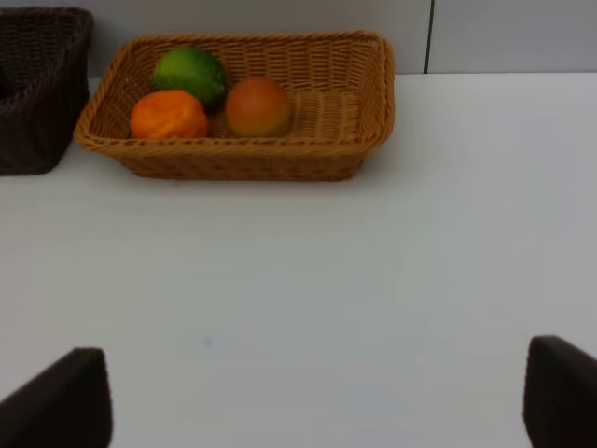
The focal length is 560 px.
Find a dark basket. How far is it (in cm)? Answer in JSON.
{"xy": [44, 41], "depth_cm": 62.9}
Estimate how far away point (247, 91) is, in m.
0.56
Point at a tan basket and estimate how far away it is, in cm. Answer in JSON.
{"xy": [337, 75], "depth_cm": 62.8}
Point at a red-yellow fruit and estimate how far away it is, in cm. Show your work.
Position in the image: (257, 105)
Edges: (226, 107), (291, 107)
Size in the image = 291 − 226 = 65 px
True size ≈ 6.6 cm
Distance = focal length × true size ÷ size in the image = 560 × 6.6 ÷ 65 = 56.9 cm
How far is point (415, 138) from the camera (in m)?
0.59
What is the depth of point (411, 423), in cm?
37.9
